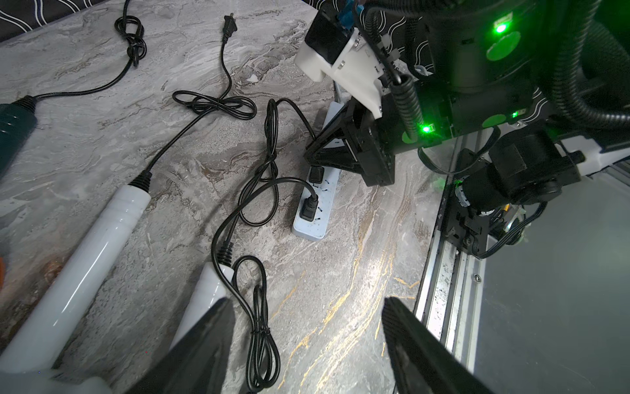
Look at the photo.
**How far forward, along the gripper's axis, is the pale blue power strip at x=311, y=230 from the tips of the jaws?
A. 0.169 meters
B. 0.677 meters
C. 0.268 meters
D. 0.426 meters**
A.

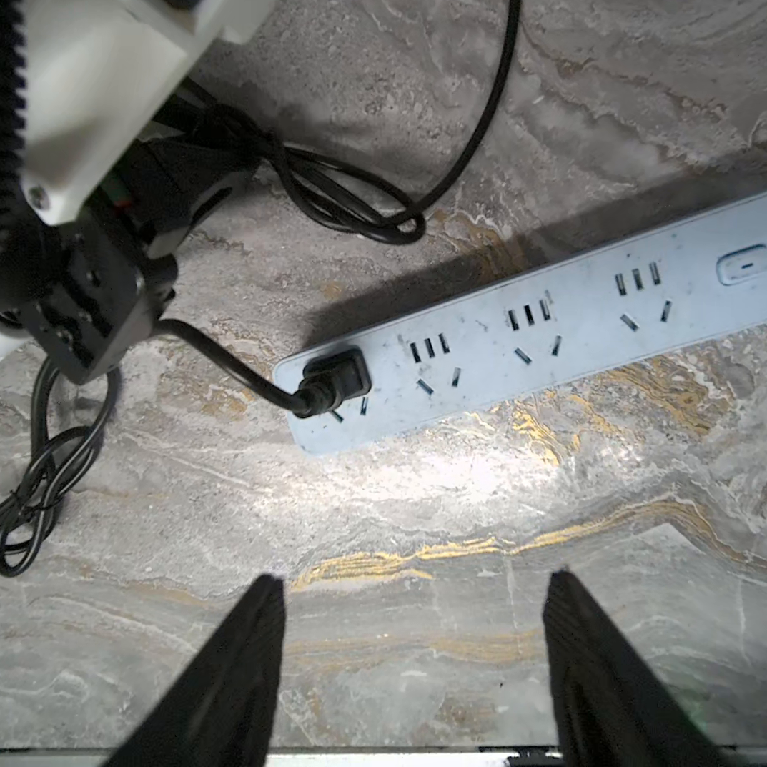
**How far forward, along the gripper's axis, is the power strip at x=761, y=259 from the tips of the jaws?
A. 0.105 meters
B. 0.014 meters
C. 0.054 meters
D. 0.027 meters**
A.

